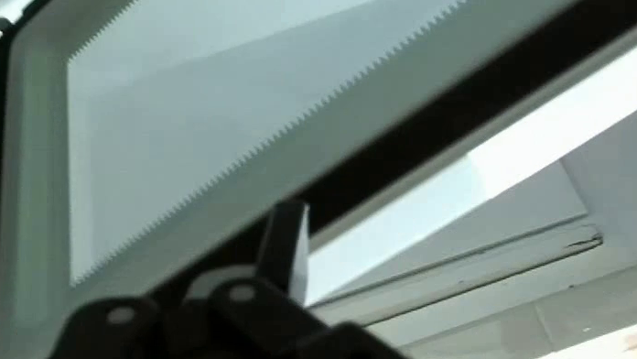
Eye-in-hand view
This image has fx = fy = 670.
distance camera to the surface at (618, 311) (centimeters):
75
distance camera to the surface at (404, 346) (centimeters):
77
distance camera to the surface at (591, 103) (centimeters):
20
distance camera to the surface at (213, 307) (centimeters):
11
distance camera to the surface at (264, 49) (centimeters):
30
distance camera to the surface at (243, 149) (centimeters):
28
